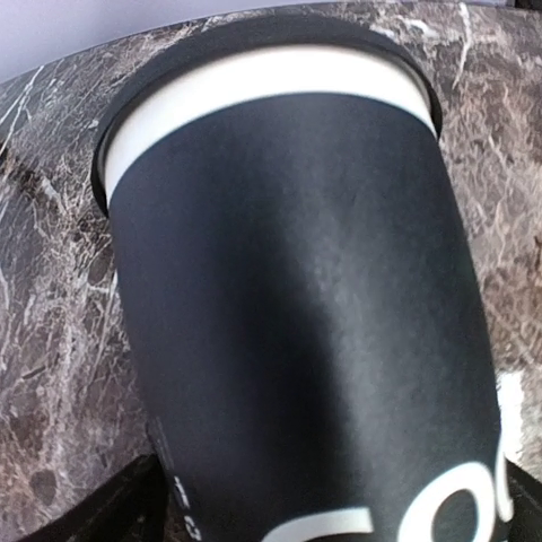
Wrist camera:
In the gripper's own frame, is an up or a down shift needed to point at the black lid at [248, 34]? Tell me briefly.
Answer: It's up.
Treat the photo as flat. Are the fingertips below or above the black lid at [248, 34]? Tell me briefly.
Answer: The fingertips appear below the black lid at [248, 34] in the photo.
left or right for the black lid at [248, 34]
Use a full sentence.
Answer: The side of the gripper that the black lid at [248, 34] is on is the left.
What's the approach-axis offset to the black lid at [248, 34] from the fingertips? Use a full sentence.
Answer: Measured along the approach axis, the fingertips are short of the black lid at [248, 34] by 1.6cm.
